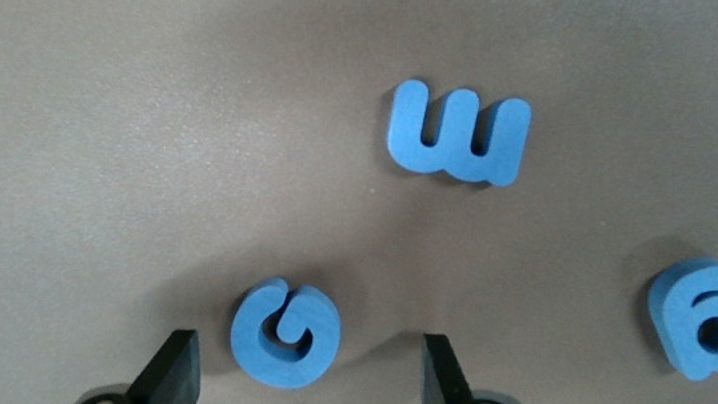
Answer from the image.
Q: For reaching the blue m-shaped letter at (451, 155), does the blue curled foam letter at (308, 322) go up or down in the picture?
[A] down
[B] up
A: [B]
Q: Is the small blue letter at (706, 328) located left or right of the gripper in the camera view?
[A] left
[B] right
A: [B]
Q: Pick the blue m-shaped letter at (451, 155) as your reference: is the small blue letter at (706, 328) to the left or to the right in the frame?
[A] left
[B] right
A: [B]
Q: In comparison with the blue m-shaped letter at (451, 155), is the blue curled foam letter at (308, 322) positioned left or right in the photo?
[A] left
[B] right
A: [A]
